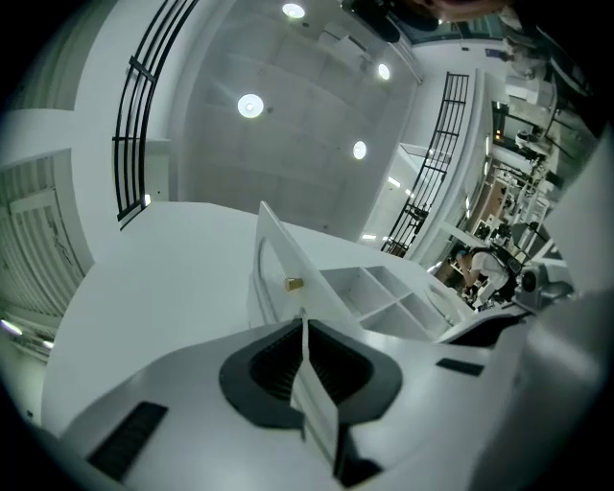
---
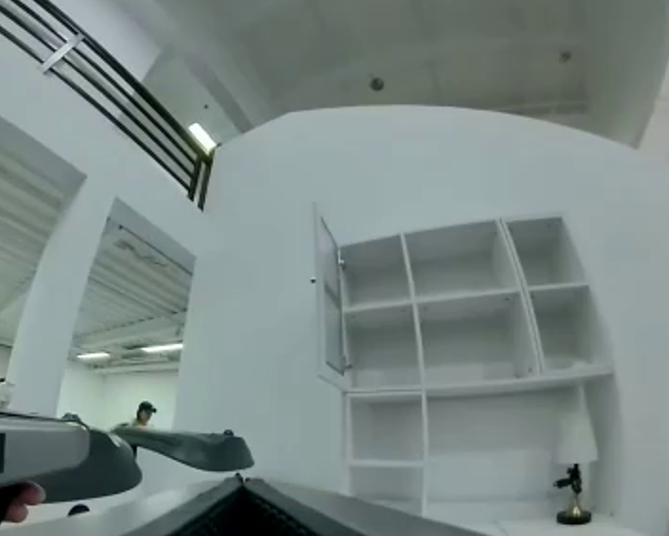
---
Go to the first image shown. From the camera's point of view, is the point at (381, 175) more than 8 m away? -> No
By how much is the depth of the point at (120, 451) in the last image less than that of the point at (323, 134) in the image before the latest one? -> 3.98 m
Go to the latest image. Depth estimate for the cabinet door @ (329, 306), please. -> Around 0.98 m
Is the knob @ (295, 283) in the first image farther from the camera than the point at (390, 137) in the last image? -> No
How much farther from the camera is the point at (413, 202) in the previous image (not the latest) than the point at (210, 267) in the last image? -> 2.53 m
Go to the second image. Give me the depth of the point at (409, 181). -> Around 1.82 m
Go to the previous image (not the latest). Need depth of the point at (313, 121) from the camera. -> Around 3.98 m
